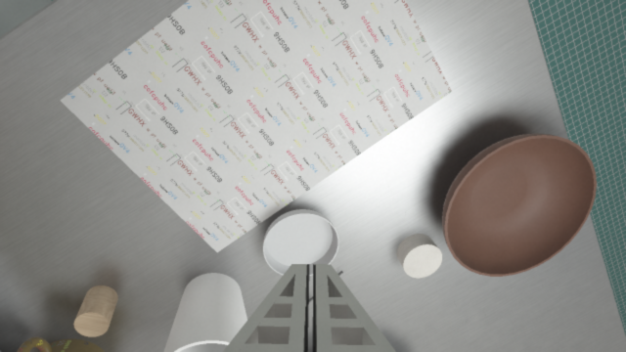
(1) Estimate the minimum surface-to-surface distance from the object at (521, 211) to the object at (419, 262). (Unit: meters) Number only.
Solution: 0.014
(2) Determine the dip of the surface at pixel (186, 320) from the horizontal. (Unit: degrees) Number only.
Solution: 83
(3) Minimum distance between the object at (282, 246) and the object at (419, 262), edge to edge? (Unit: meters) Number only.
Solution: 0.079
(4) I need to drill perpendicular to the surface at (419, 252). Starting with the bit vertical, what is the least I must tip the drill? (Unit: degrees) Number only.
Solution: 1
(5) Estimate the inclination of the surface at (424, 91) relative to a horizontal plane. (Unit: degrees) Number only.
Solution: 0
